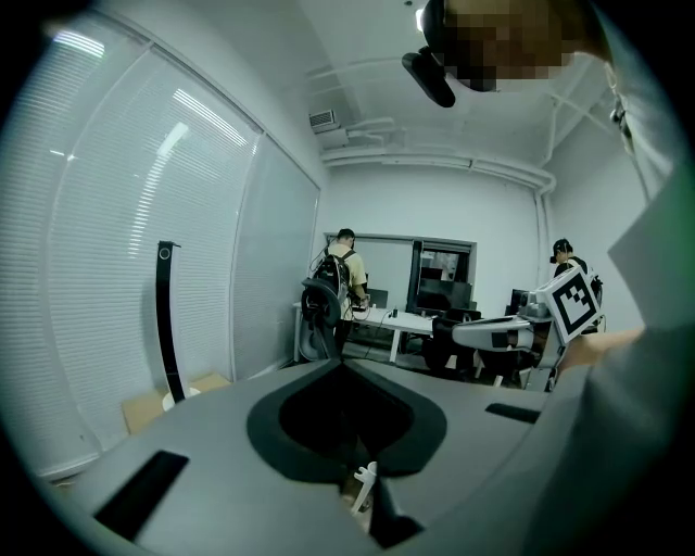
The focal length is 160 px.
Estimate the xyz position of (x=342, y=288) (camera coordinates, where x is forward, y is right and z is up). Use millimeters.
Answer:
(1318, -8, -84)

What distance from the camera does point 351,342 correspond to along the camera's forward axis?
8.717ft

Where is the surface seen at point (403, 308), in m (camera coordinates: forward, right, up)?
(2.236, 0.851, -0.442)

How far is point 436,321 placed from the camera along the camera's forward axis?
1.300m

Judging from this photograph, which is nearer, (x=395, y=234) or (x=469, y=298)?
(x=469, y=298)

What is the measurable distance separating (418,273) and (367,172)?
5.623ft

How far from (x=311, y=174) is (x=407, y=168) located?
139.9cm

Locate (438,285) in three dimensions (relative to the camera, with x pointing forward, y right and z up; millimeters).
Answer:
(1759, 1102, -82)

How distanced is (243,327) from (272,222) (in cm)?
100.6

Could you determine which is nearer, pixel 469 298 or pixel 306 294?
pixel 306 294

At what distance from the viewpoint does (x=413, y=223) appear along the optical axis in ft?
6.767

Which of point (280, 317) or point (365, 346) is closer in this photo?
point (280, 317)

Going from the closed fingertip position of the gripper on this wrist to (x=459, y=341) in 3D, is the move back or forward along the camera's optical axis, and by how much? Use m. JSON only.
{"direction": "forward", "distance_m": 0.071}

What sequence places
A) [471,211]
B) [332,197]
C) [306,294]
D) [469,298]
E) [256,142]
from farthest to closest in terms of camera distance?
[332,197]
[471,211]
[469,298]
[256,142]
[306,294]

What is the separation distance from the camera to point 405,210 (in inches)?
82.33

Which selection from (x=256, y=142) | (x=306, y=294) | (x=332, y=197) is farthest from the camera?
(x=332, y=197)

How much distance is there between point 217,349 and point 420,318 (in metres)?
2.031

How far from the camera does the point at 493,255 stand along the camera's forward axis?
1710 mm

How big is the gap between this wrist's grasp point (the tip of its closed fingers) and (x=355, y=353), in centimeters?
244.9

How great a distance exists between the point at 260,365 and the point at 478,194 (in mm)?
3435

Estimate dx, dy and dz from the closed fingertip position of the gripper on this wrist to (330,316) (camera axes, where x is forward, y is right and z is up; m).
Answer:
(0.399, -0.049, -0.069)

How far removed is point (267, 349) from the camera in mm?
1564

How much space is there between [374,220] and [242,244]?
5.595ft

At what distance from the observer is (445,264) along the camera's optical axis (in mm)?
2165

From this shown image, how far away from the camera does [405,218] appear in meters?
2.093

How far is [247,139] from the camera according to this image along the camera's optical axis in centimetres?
98.0

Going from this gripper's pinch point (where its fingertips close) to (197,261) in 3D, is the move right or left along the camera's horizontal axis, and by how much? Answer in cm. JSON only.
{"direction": "left", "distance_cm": 94.7}
